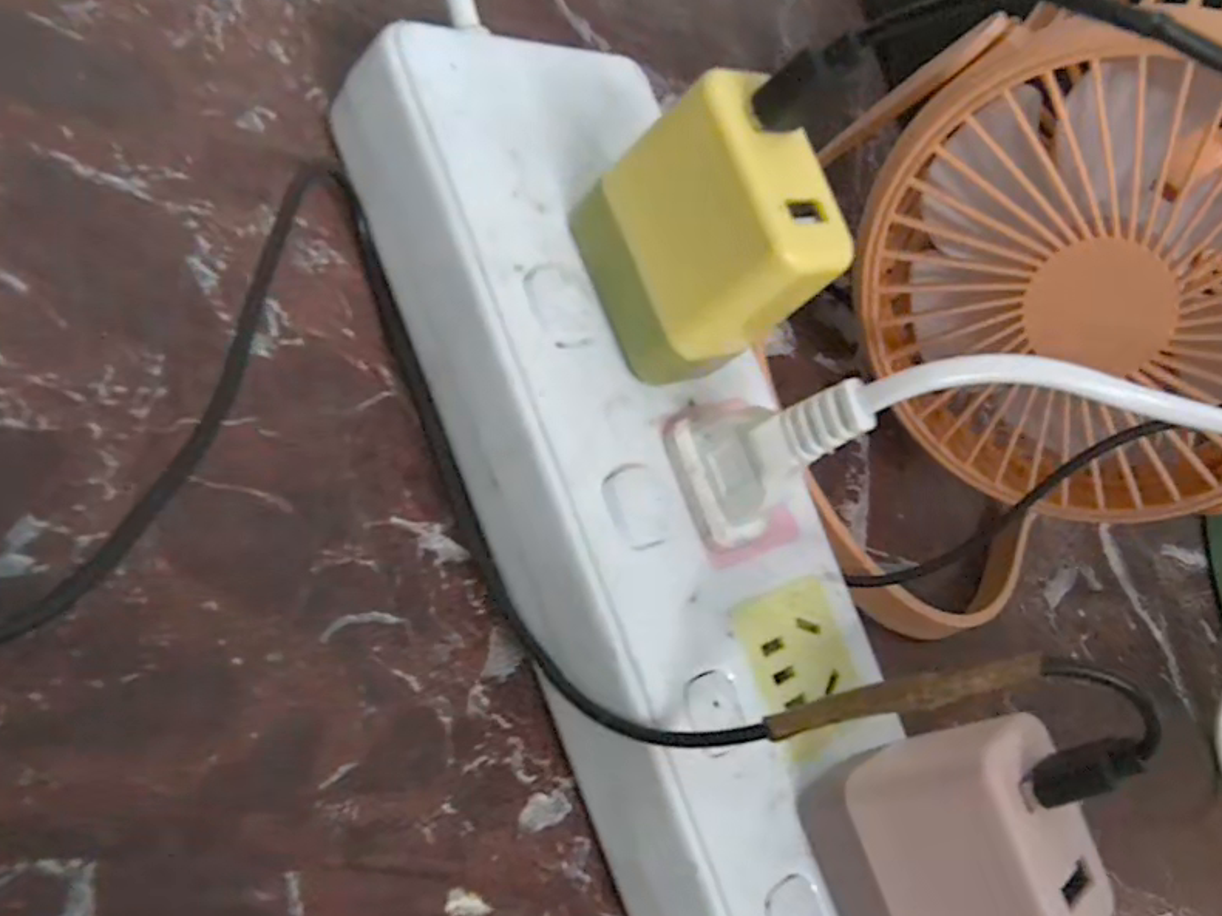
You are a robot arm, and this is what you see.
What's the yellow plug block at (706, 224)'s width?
The yellow plug block at (706, 224): about 5.0 cm.

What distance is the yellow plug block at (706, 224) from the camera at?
The depth is 20.0 cm.

